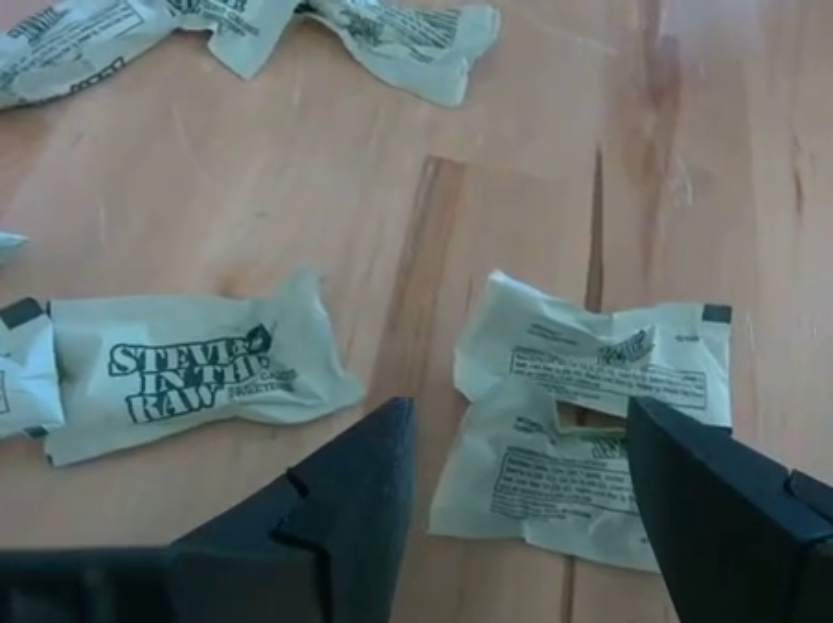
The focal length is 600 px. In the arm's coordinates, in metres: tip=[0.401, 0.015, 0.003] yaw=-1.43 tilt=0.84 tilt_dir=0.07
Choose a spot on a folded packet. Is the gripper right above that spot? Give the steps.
Folded packet: pixel (583, 486)
Spot straight below the gripper: (535, 429)
Error right in the picture ≈ 0.009 m
Error up in the picture ≈ -0.008 m
Picture right, in the arm's axes = (cos(yaw), sin(yaw)) = (cos(-1.43), sin(-1.43)) = (0.140, -0.990)
Picture up, in the arm's axes = (-sin(yaw), cos(yaw)) = (0.990, 0.140)
Move = error right × picture right + error up × picture up = 0.009 × (0.140, -0.990) + (-0.008) × (0.990, 0.140) = (-0.007, -0.010) m
Target = tip + move = (0.401, 0.015) + (-0.007, -0.010) = (0.394, 0.005) m
Length of the move = √((-0.007)² + (-0.010)²) = 0.012 m
Lined up (within 0.02 m)? 0.012 < 0.02, so yes
